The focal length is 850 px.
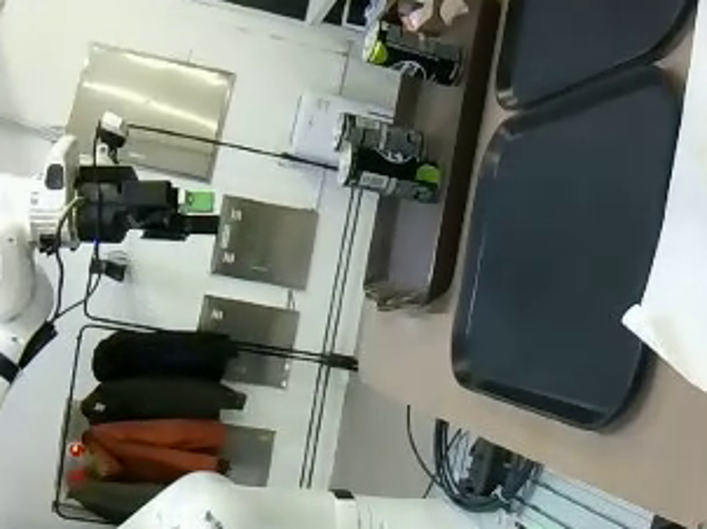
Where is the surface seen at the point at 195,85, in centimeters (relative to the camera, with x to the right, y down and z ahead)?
(-84.8, -95.1, 440.3)

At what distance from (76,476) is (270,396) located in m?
1.059

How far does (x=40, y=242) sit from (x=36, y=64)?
366.5cm

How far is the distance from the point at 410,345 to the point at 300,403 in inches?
132.40

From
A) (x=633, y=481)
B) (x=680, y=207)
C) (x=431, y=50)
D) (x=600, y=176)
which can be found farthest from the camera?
(x=431, y=50)

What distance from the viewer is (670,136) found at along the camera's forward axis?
1.803 ft

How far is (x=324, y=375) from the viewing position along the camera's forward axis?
4.322 metres

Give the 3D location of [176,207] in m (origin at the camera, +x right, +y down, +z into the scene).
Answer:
(-0.201, -0.066, 0.949)

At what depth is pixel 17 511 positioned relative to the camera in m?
4.062

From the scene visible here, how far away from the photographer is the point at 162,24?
14.357ft

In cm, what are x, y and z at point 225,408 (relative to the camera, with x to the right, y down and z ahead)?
(-63.4, 70.0, 410.0)

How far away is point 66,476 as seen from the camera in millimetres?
3922

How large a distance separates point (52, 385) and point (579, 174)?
3.945 meters

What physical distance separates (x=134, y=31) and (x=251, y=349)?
1801mm

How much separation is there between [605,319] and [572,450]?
0.100 metres

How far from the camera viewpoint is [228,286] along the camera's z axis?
172.02 inches

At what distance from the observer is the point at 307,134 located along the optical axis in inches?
177.52

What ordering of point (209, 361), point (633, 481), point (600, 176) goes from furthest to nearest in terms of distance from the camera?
point (209, 361) > point (600, 176) > point (633, 481)

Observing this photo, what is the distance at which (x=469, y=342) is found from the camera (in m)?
0.819

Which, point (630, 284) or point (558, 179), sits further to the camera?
point (558, 179)

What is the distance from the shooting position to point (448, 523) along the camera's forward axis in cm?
103.0

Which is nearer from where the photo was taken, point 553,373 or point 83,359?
point 553,373
